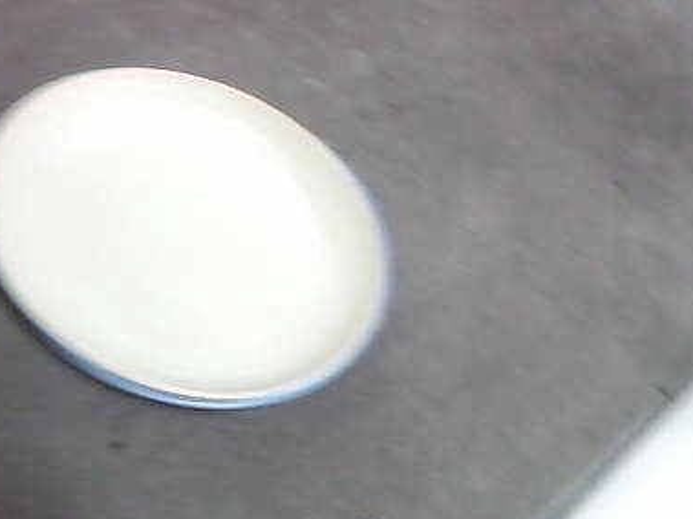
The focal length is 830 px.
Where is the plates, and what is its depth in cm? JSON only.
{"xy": [181, 238], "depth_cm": 44.4}
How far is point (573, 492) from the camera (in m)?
0.444
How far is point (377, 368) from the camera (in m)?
0.446
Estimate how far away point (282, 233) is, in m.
0.462
